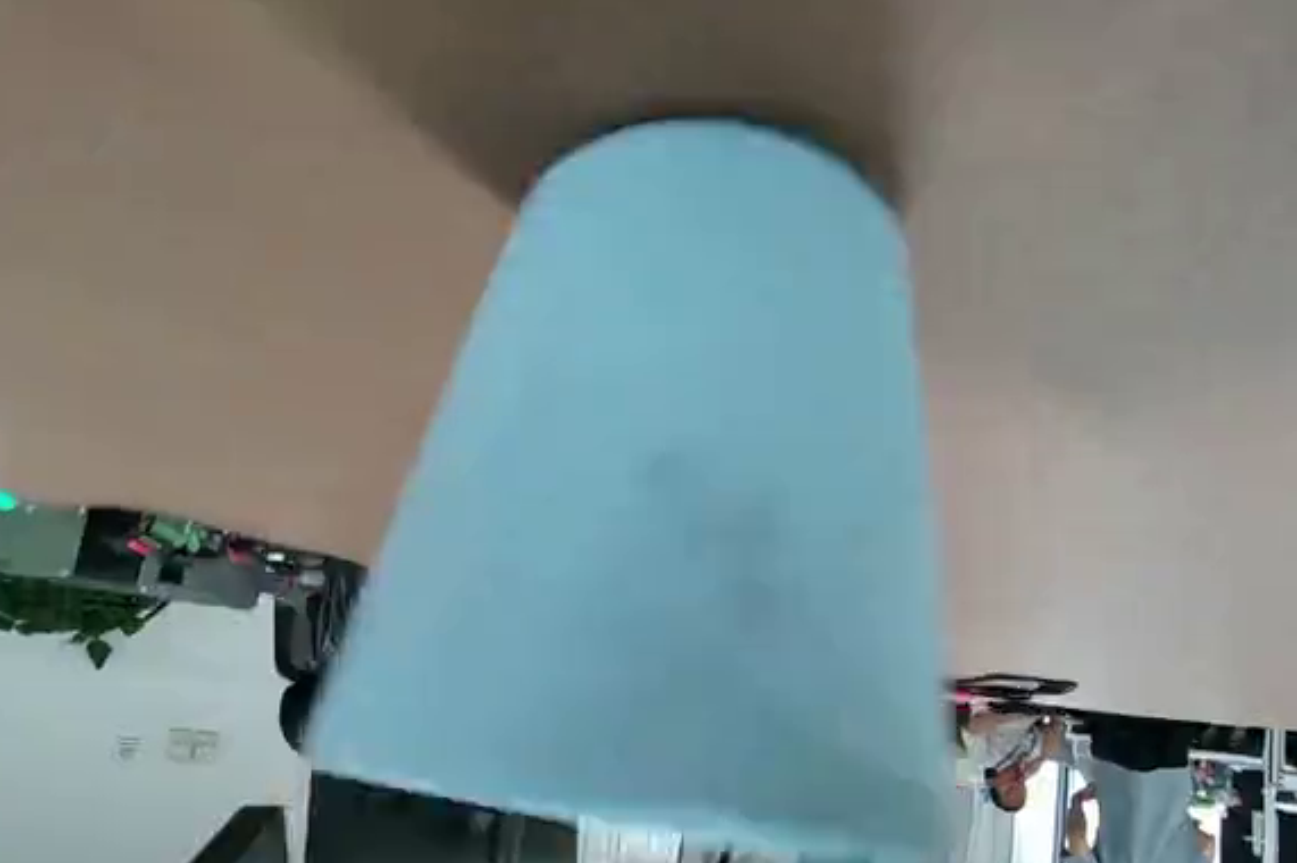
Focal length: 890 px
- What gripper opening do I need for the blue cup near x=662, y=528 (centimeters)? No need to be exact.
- I'd put it at 6cm.
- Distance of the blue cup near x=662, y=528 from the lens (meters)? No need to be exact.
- Maybe 0.08m.
